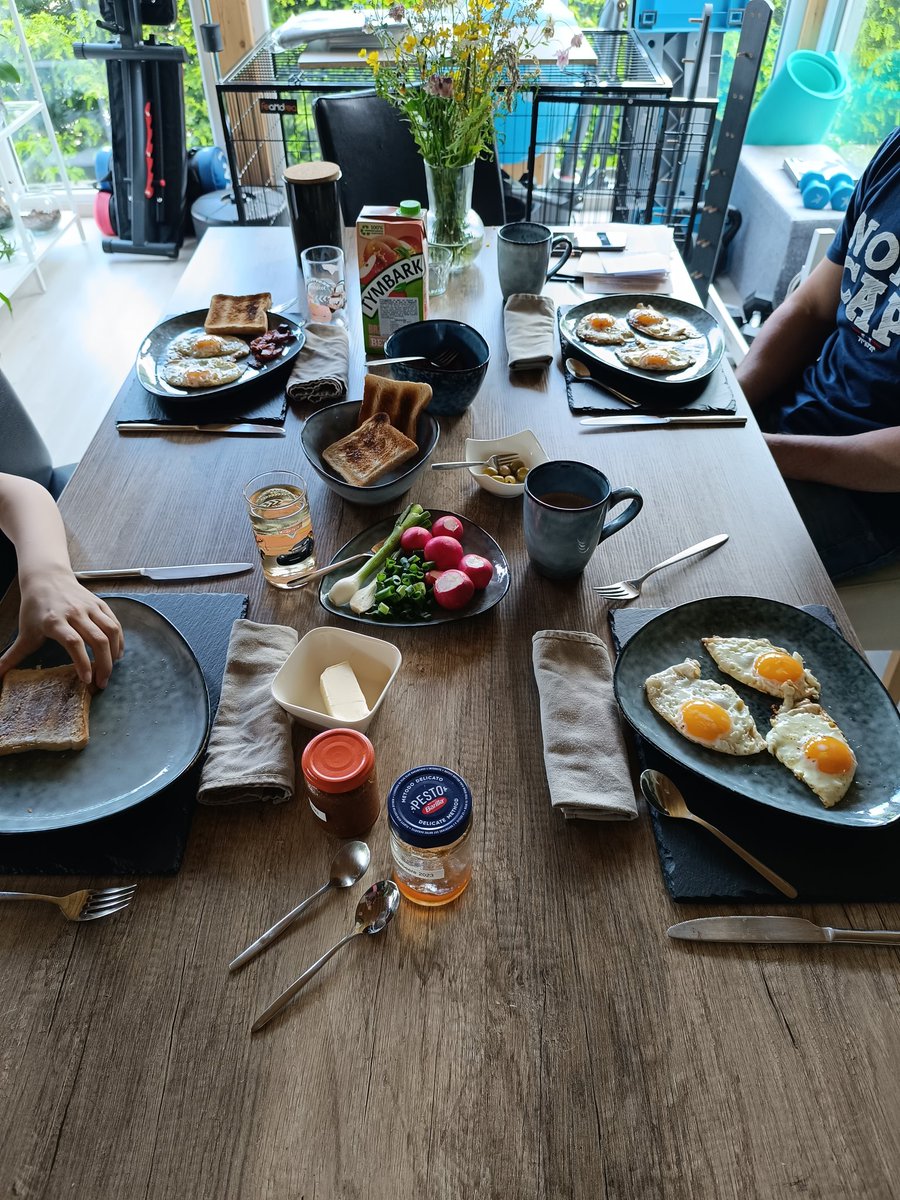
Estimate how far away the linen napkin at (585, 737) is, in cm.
85.4
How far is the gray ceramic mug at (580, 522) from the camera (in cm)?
104.0
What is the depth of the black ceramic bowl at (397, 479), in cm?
122.0
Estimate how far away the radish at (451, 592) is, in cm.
99.5
